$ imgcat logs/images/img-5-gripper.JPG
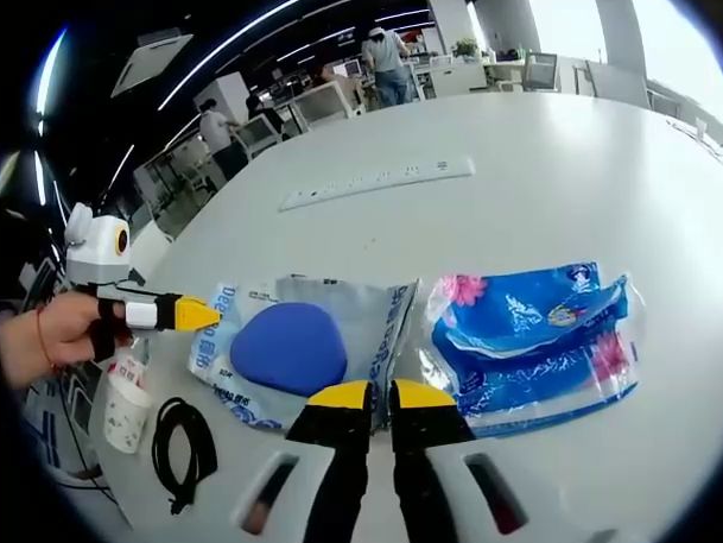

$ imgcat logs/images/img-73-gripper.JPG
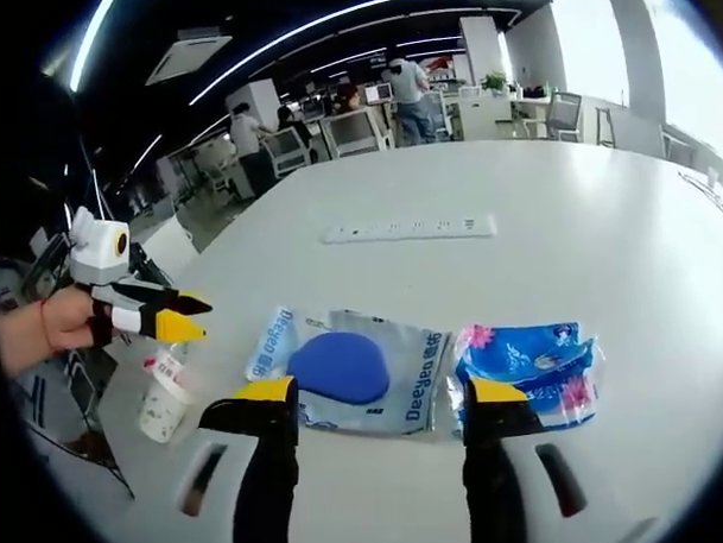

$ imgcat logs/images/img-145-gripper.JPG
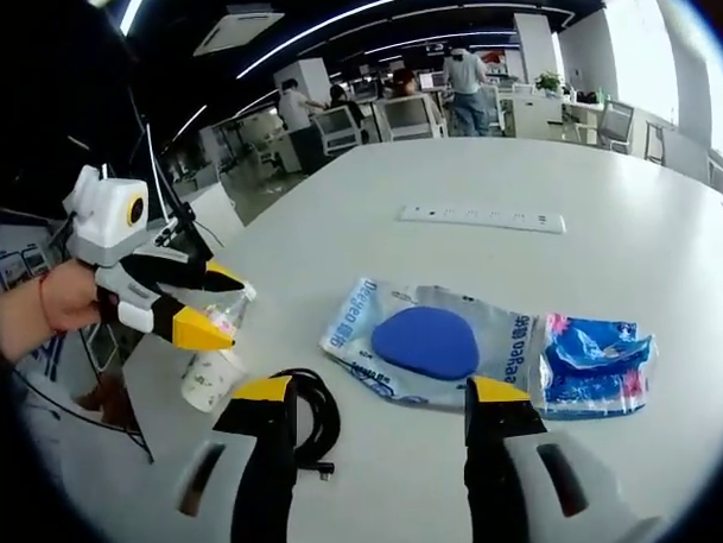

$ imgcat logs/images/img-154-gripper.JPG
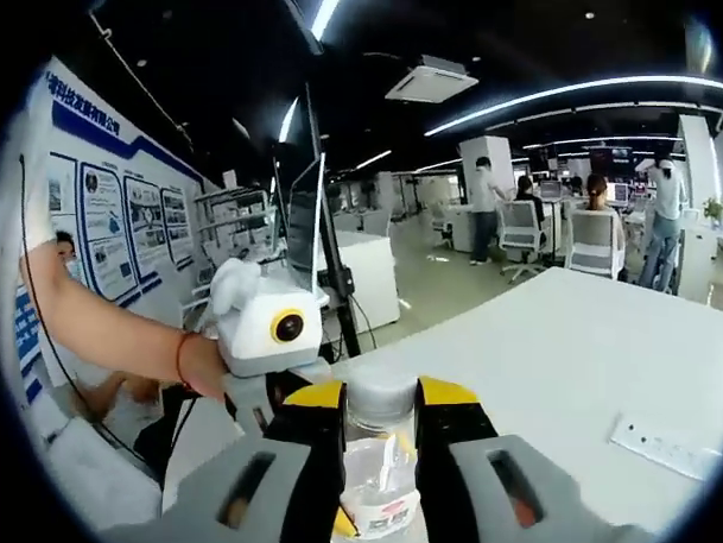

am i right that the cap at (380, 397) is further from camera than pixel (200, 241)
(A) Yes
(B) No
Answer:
B
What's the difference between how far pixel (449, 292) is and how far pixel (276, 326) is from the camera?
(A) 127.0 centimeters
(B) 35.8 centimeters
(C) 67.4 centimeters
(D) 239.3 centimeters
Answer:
D
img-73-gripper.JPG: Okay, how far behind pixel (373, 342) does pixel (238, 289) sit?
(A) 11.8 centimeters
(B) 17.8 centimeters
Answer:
B
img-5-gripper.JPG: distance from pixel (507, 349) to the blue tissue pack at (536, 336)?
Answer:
2.0 centimeters
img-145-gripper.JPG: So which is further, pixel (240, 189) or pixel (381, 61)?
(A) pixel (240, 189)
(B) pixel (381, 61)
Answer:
A
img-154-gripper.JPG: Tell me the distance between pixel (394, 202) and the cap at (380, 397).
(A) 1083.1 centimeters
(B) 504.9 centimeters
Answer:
B
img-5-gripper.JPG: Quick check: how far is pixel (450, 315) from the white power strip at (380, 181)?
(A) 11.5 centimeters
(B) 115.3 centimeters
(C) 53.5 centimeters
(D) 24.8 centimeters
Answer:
D
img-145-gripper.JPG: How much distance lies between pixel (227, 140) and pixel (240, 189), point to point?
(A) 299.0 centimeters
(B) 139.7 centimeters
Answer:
B
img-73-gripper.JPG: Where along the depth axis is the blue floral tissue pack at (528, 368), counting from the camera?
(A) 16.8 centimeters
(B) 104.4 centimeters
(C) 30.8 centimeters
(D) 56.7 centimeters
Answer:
A
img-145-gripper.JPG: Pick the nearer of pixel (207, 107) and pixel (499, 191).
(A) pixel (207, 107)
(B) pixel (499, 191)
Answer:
B
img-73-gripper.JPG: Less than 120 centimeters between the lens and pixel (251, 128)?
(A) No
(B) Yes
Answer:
A
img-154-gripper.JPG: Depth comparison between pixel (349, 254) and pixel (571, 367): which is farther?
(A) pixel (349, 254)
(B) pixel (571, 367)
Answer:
A
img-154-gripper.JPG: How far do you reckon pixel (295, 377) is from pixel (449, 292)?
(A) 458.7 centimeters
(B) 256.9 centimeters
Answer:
B
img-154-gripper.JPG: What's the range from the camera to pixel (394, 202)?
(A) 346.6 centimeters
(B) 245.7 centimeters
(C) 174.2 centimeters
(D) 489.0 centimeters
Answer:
D
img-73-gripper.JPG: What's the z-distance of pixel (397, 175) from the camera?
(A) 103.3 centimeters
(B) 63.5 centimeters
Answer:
B
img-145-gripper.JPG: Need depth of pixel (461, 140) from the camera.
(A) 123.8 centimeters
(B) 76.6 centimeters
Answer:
B
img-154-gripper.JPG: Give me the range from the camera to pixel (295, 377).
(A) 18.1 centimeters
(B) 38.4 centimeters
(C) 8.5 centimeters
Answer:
A
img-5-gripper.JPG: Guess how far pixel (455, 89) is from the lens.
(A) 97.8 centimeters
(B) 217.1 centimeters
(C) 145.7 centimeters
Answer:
B
